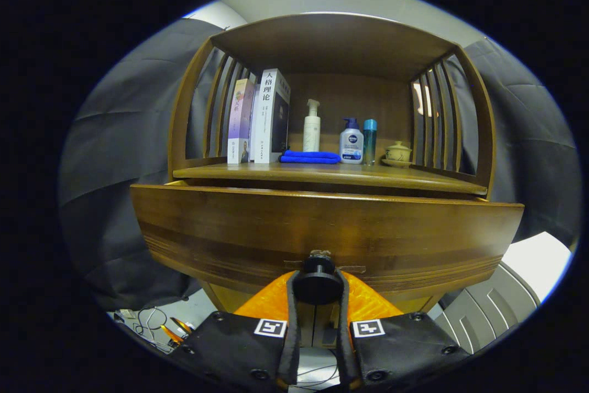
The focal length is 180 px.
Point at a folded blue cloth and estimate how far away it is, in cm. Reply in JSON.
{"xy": [310, 157], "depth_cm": 40.8}
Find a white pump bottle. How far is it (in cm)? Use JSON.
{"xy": [312, 127], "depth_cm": 44.4}
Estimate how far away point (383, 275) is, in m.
0.16
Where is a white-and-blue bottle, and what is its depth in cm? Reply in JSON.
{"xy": [351, 142], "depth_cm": 44.8}
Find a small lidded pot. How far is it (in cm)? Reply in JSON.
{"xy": [398, 153], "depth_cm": 46.0}
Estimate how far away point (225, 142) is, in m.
0.38
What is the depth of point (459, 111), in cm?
26.3
